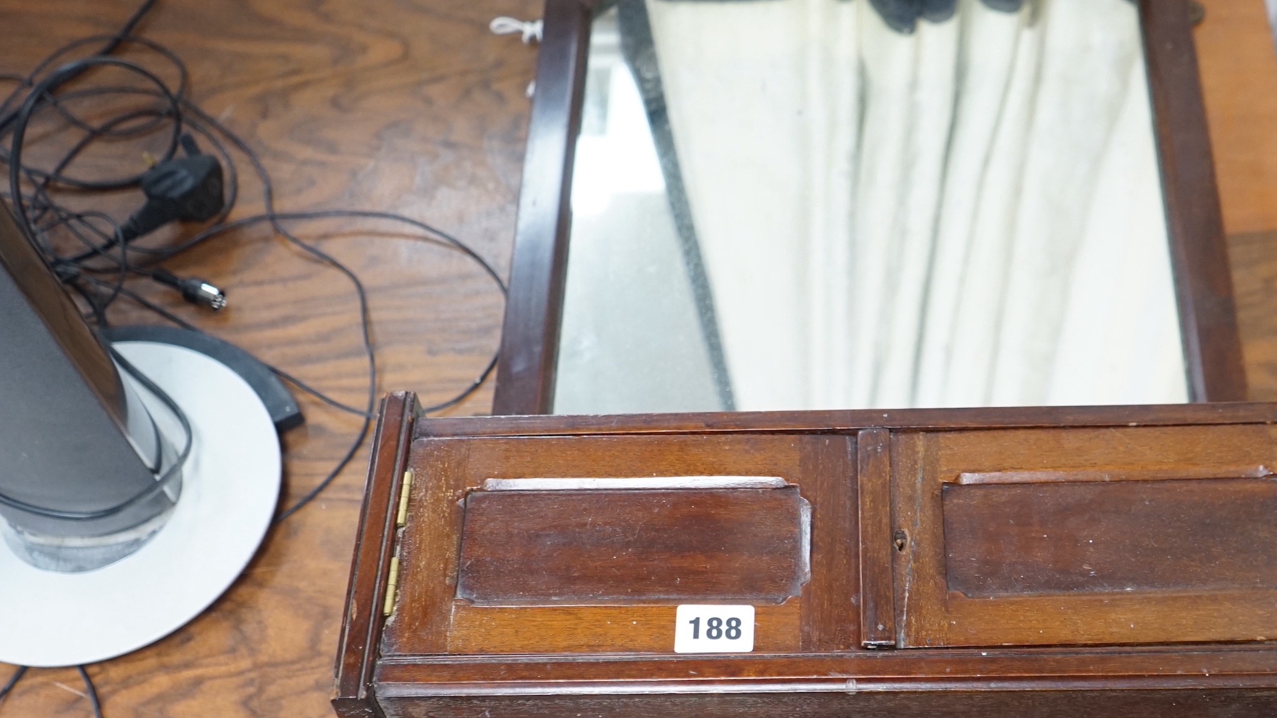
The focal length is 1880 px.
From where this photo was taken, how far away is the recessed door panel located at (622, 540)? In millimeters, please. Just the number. 883
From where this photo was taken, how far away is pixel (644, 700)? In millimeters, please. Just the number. 861
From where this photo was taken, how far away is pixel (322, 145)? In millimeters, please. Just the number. 1221
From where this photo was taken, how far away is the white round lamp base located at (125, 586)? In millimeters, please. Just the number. 1056
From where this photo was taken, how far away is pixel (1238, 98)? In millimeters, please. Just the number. 1212
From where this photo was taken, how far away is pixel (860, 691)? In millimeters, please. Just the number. 852
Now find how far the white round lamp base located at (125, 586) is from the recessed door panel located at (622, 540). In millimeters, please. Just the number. 343
